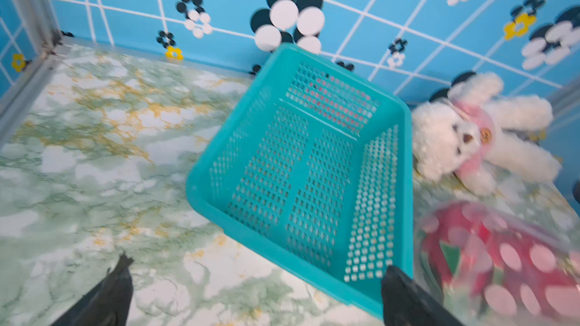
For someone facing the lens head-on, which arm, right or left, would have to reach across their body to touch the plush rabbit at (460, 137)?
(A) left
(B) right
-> B
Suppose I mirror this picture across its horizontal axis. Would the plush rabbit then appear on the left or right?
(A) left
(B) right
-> B
